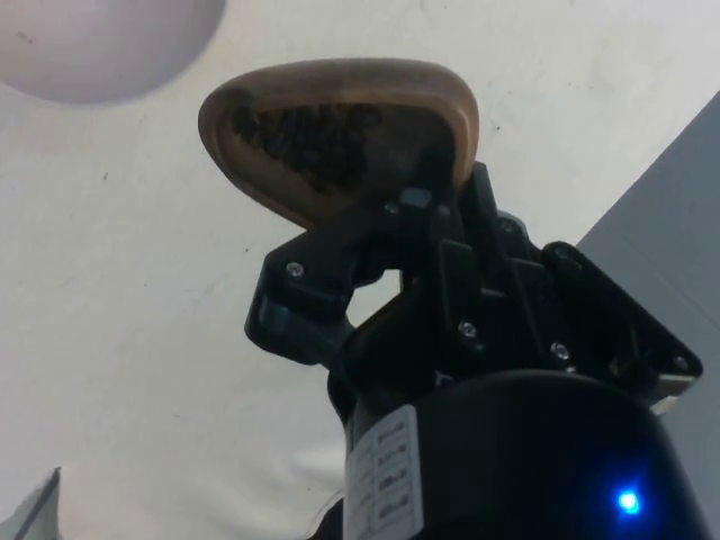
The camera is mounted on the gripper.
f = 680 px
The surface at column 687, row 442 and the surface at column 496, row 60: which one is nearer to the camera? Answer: the surface at column 496, row 60
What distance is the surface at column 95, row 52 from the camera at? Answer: 317mm
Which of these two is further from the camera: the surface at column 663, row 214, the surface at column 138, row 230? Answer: the surface at column 663, row 214
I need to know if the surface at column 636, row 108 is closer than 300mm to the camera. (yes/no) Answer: no
